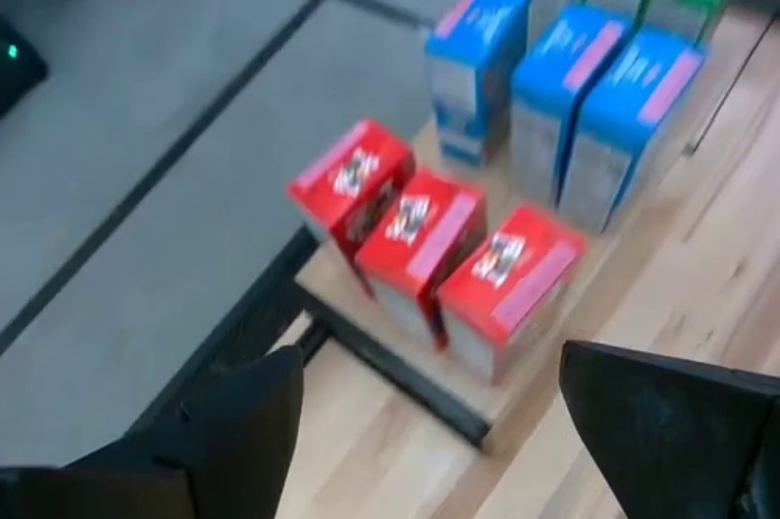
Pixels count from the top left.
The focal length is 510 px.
To center the blue cereal box at column 557, row 73 on the gripper's axis, what sideways and vertical motion is required? Reply in plain English.
9.4 cm right and 6.9 cm up should do it.
Going 11 cm along the direction the fingers point: short of the blue cereal box at column 557, row 73 still?
Yes
